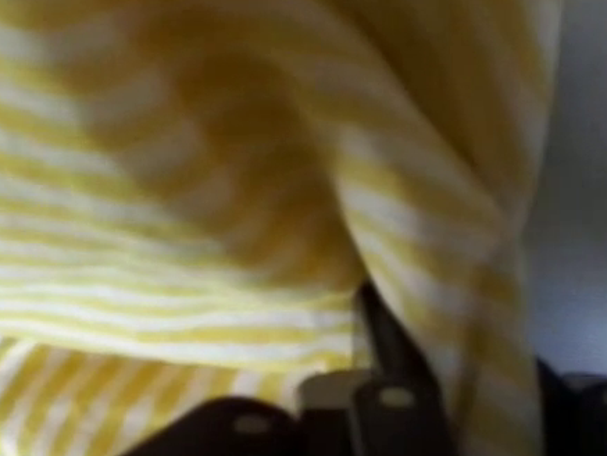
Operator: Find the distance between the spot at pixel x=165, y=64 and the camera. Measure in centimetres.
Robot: 13.6
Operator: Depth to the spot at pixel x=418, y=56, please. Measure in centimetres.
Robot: 14.4
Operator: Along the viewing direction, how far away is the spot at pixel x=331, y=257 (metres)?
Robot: 0.145
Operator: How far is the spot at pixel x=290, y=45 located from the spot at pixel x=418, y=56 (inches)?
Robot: 0.7
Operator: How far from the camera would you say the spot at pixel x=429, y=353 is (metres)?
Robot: 0.131
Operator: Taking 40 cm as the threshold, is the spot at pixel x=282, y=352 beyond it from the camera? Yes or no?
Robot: no
